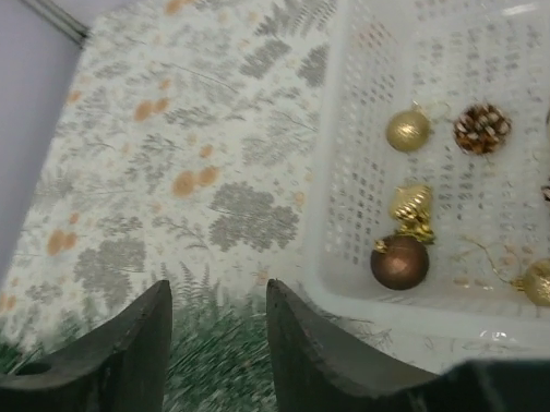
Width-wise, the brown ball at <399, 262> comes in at 4.6 cm.
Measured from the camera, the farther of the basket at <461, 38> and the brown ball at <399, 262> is the basket.
